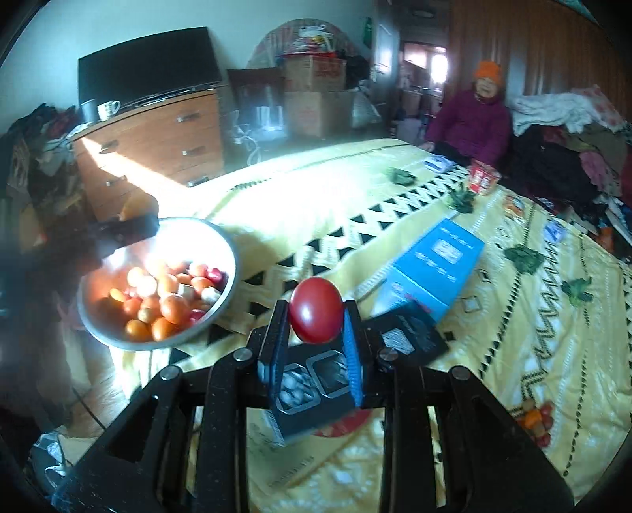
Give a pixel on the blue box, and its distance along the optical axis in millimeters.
(435, 264), 257 mm
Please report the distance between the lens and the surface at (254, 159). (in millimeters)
1306 mm
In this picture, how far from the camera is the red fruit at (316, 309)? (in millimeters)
106 mm
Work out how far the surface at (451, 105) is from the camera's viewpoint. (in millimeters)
1148 mm
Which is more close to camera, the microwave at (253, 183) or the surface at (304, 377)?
I can't find the microwave in this picture.
